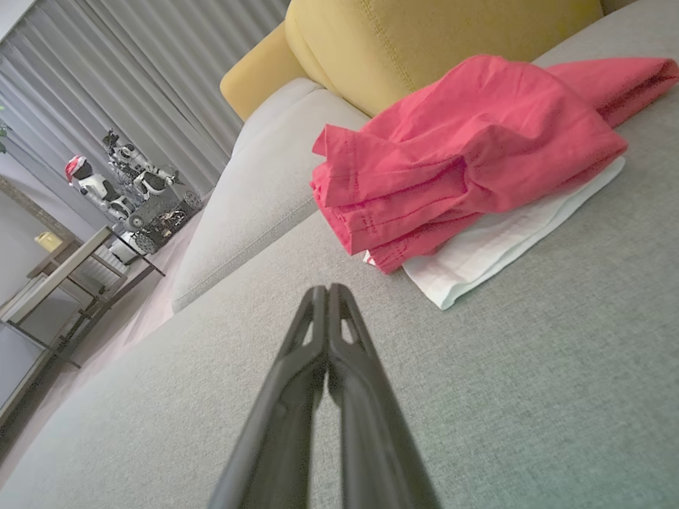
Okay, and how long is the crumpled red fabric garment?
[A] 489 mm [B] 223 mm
[B]

